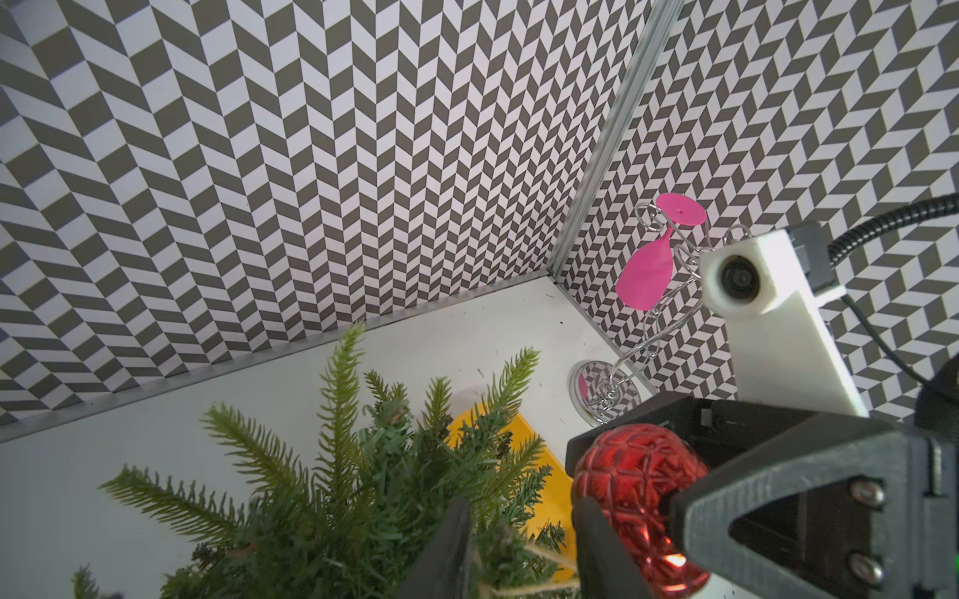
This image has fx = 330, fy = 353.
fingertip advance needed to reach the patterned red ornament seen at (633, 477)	1.2 centimetres
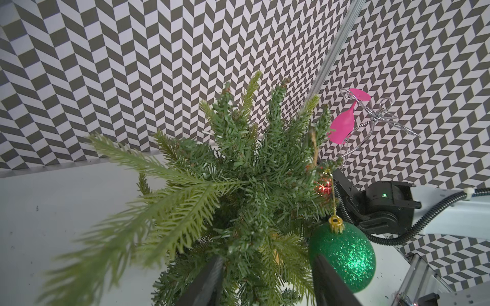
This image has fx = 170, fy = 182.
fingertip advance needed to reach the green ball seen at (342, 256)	3.3 centimetres
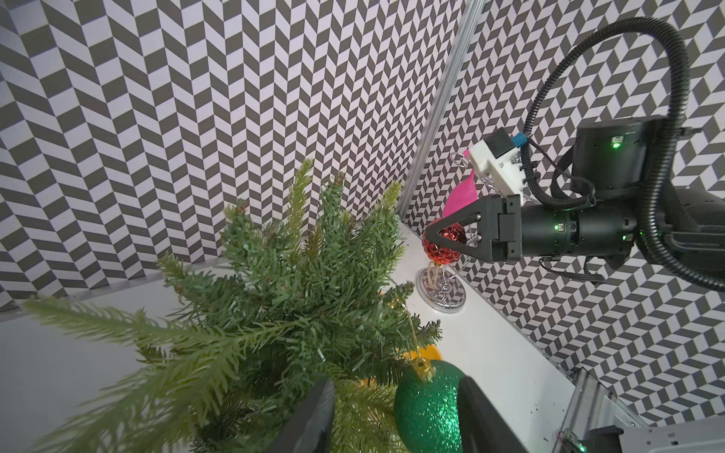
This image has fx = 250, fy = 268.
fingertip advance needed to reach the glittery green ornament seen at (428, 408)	3.3 centimetres
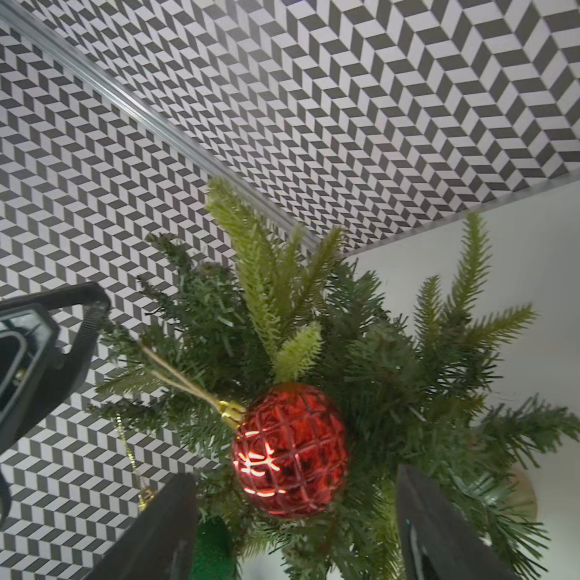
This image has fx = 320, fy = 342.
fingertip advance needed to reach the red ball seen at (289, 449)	2.9 centimetres
